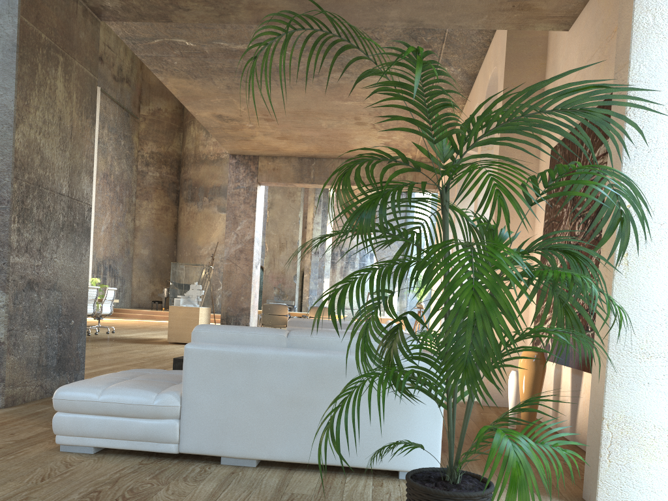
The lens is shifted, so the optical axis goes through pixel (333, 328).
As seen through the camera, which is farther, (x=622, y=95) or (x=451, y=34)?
(x=451, y=34)

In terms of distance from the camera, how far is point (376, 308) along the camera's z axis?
208cm

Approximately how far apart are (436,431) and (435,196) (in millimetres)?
1218

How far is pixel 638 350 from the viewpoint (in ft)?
8.49

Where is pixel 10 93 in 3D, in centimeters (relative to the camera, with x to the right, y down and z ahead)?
(-225, -163, 399)

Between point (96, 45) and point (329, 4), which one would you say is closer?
point (329, 4)

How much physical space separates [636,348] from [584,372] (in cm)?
138

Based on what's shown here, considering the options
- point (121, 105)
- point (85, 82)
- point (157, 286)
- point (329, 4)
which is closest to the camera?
point (329, 4)

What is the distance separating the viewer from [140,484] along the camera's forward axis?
260cm

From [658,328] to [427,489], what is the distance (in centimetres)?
144

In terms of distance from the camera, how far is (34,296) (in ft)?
14.3

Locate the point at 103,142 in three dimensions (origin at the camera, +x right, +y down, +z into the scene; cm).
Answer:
(-908, -730, 2256)

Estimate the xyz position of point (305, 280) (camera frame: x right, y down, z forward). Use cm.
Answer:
(-88, -149, 1782)

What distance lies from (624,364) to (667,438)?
0.39 meters

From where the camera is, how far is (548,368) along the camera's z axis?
15.5 ft

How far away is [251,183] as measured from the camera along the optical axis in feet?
38.2

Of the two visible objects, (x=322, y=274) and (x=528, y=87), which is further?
(x=322, y=274)

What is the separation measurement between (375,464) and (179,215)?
2583cm

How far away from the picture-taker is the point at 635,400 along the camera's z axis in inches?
102

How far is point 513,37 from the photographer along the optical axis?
5.41 meters

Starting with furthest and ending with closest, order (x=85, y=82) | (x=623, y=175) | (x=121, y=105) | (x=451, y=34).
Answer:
(x=121, y=105)
(x=451, y=34)
(x=85, y=82)
(x=623, y=175)

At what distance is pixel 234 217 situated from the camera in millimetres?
11676

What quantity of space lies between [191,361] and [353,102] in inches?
253
